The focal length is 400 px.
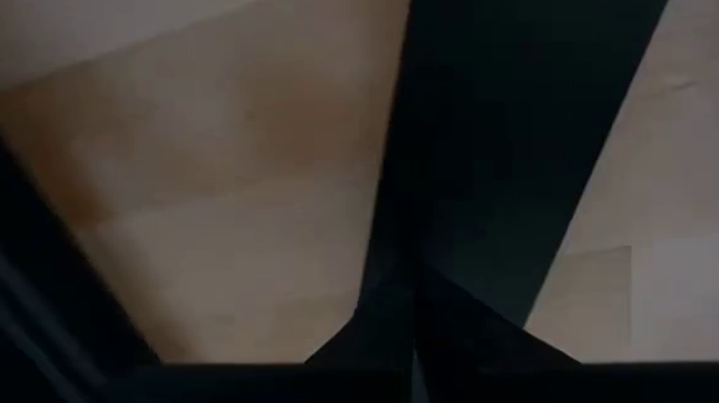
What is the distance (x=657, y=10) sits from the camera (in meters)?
0.08

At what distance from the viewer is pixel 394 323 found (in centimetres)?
6.9

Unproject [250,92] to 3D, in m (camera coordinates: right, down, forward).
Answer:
(-0.026, -0.026, 0.099)

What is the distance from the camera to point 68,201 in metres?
0.12

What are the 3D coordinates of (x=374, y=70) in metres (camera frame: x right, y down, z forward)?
(0.003, -0.030, 0.092)

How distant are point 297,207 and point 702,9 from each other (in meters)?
0.10

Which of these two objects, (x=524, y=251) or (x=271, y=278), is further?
(x=271, y=278)

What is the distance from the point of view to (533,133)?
0.09 metres

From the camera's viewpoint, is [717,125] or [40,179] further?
[40,179]

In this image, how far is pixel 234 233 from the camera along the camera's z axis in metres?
0.12

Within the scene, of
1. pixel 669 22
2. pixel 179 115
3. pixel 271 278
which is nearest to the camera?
pixel 669 22

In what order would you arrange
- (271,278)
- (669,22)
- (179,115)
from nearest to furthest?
(669,22) < (179,115) < (271,278)

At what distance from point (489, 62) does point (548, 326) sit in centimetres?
8.7

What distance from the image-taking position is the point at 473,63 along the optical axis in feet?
0.26

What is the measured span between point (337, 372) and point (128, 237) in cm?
11.1

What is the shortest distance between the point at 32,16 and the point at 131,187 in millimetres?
45

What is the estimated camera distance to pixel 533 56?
0.259 feet

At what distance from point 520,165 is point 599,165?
2.3 centimetres

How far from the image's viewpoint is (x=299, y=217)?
0.375ft

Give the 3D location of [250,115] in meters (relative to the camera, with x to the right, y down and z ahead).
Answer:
(-0.027, -0.021, 0.101)

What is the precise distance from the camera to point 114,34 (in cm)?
9.6

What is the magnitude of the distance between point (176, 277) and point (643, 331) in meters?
0.15

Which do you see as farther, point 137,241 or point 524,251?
point 137,241
